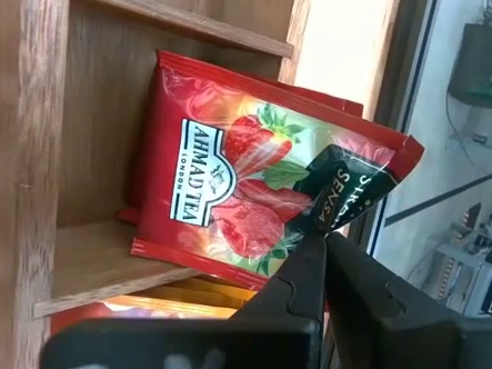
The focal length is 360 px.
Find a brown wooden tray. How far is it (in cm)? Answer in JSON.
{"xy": [32, 146], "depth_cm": 7.9}
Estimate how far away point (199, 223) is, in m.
0.109
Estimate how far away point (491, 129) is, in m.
2.724
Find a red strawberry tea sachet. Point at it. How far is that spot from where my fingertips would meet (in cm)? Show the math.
Where the fingertips would meet: at (324, 242), depth ~ 10.9 cm
Red strawberry tea sachet: at (210, 201), depth ~ 10.7 cm
Forward = object depth - fingertip depth = 10.7 - 10.9 = -0.2 cm
Right of the fingertips ~ -3.4 cm
Down from the fingertips ~ -1.2 cm
Straight-line distance = sqrt(forward**2 + right**2 + down**2) = sqrt((-0.2)**2 + (-3.4)**2 + (-1.2)**2) = 3.6 cm
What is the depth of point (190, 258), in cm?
11.1
